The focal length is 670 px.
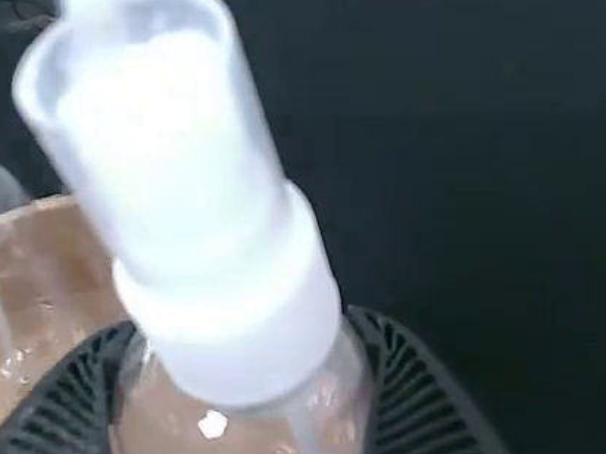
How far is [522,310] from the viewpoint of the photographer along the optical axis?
0.894 feet

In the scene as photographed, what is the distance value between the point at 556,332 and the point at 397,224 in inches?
3.03

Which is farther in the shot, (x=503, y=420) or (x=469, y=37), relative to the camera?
(x=469, y=37)

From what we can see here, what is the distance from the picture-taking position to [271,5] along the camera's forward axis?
374mm

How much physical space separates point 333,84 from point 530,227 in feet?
0.392

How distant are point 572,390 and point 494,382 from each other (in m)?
0.029

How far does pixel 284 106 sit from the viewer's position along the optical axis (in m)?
0.330

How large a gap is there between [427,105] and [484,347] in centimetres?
13.1

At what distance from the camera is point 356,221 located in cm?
29.3

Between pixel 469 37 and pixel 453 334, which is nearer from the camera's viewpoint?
pixel 453 334

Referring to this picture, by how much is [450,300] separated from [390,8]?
186mm

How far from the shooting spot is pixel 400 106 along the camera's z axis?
0.334m

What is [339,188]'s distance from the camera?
0.303 meters

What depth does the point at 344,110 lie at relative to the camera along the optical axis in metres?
0.331

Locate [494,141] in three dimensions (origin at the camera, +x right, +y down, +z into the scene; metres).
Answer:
(0.092, -0.041, 0.325)

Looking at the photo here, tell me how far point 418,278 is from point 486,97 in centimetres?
11.6

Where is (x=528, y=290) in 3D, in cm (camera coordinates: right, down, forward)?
(9.3, 2.6, 27.8)

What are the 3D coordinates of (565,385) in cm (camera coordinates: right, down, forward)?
(9.8, 6.0, 25.5)

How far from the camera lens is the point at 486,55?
361 mm

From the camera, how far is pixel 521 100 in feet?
1.122
